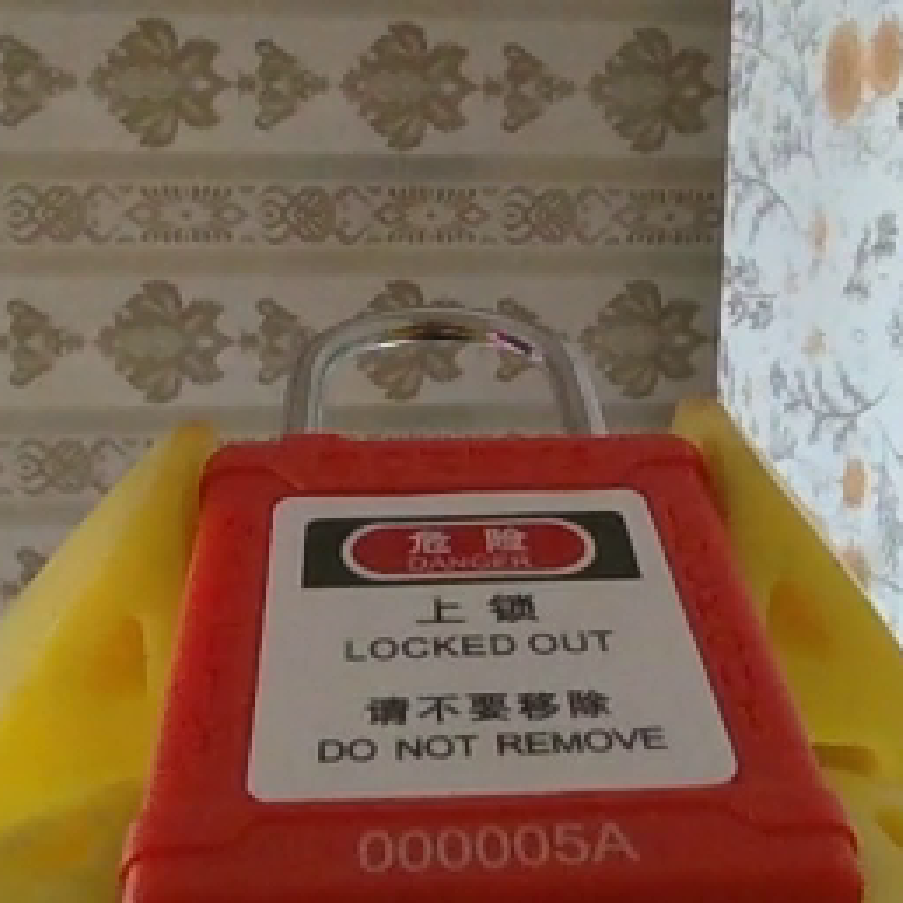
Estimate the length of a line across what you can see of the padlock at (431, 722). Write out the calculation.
True span ~ 3.6 cm
Endpoints: (161, 737), (794, 703)
Span in pixels = sqrt((794 - 161)**2 + (737 - 703)**2) = 634 px
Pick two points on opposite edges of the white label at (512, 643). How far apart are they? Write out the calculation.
True span ~ 2.6 cm
Endpoints: (263, 650), (690, 639)
Span in pixels = sqrt((690 - 263)**2 + (650 - 639)**2) = 427 px
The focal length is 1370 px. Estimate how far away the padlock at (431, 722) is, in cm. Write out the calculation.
Depth = focal length * true span / span in pixels = 1370 * 3.6 / 634 = 7.8 cm
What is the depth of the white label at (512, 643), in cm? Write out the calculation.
Depth = focal length * true span / span in pixels = 1370 * 2.6 / 427 = 8.3 cm
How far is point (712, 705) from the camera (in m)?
0.079
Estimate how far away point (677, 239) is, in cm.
78.1
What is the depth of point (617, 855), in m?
0.069
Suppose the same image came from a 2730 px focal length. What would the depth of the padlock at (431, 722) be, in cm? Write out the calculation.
Depth = focal length * true span / span in pixels = 2730 * 3.6 / 634 = 15.5 cm
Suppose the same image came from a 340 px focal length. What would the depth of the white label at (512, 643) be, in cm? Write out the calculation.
Depth = focal length * true span / span in pixels = 340 * 2.6 / 427 = 2.1 cm
